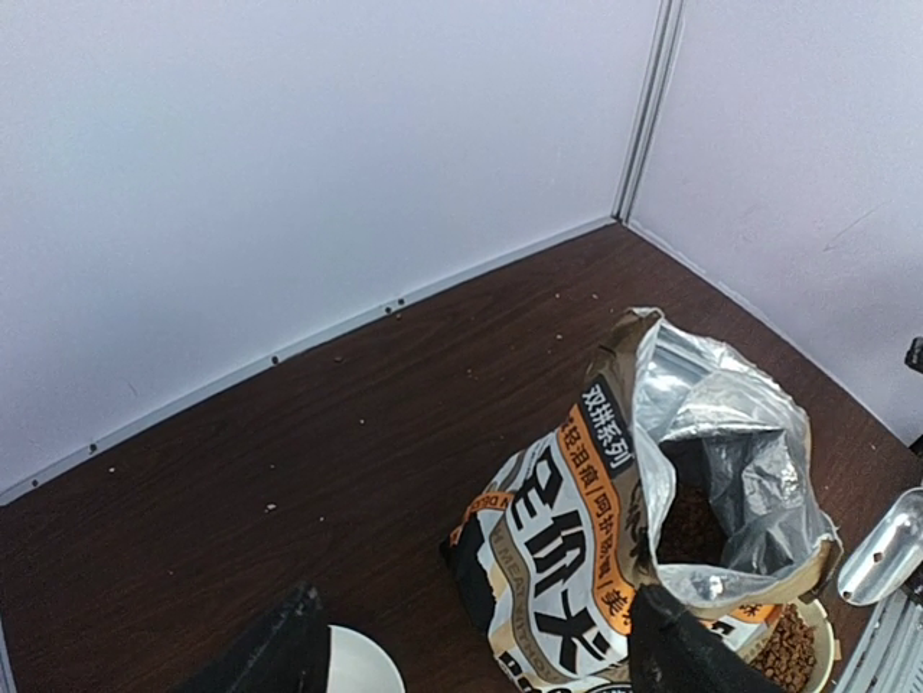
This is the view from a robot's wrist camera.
Relative to my fingers, the bag @ (550, 555) is on my right.
Looking down the gripper's axis, the fingertips are behind the bag @ (550, 555) by 10.5 cm.
